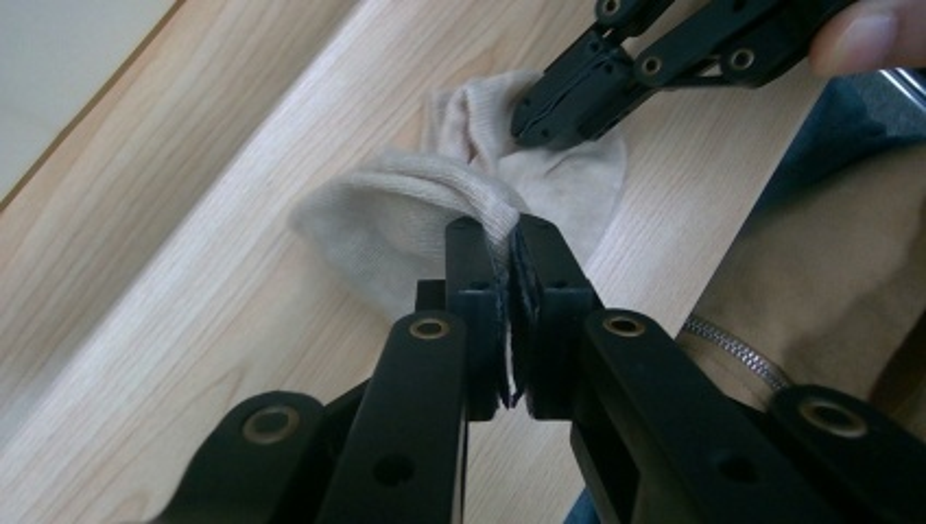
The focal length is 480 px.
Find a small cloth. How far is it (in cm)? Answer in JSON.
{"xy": [367, 208], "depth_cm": 13.4}
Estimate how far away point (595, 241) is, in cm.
17.7
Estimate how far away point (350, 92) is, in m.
0.17
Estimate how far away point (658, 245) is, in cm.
18.3
